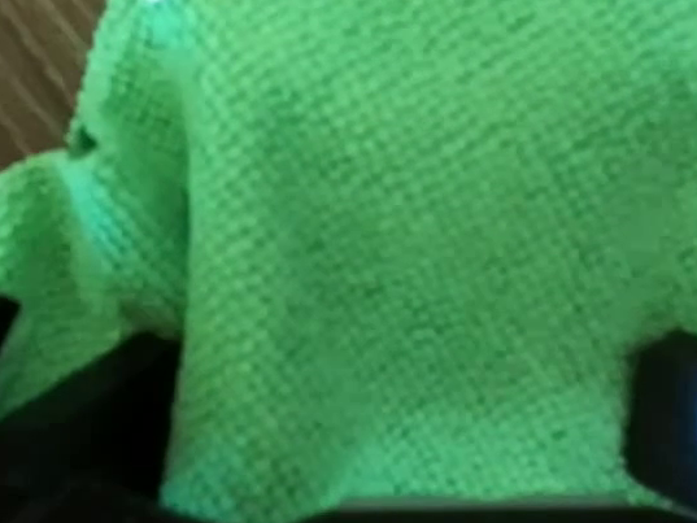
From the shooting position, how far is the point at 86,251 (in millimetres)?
139

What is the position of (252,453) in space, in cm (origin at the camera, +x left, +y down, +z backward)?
(1.3, 2.6, -13.3)

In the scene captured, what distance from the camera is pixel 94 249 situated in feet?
0.45

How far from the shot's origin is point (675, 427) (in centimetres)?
15.2

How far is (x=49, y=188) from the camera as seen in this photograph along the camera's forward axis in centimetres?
13.7

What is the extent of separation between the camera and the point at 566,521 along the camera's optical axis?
3.98 inches

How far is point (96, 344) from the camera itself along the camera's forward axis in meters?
0.12

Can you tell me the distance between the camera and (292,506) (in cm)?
13.8

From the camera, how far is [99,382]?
4.75 inches

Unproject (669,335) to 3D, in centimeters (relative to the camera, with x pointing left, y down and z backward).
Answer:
(-4.8, 1.1, -15.4)

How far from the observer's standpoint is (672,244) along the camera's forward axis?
0.15 m
